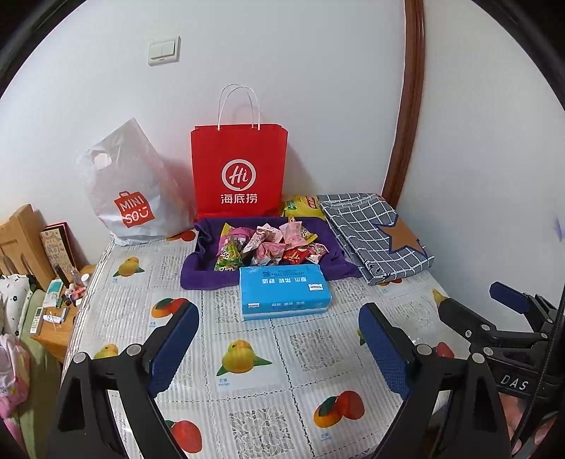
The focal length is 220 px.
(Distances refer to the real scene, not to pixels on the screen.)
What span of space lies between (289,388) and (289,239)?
1.009ft

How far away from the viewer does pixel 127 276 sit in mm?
409

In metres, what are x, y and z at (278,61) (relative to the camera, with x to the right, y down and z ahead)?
(-0.001, -0.512, 0.443)

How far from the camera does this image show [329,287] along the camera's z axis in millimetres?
453

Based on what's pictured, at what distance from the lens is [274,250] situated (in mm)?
467

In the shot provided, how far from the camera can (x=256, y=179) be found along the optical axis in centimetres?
52.6

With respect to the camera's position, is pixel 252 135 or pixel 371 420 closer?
pixel 371 420

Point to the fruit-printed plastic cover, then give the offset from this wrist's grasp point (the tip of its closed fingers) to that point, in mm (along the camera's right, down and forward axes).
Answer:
(247,353), offset (-50, 140, 187)

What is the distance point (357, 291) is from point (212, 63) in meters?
0.68

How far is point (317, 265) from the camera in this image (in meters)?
0.42

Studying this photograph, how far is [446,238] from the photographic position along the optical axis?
0.55 meters

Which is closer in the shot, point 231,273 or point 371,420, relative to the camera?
point 371,420

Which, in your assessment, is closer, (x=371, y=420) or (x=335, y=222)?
(x=371, y=420)

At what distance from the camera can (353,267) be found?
478mm

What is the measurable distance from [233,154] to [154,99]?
30.2 centimetres

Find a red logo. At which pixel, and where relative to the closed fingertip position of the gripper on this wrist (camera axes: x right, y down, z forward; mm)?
(135, 210), offset (-353, -121, 315)

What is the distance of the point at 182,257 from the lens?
482 millimetres

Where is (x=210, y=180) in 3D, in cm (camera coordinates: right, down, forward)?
(-16.9, -16.1, 50.4)

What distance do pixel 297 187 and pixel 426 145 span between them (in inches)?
19.46

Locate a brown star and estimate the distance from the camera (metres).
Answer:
(402, 236), 0.579 metres
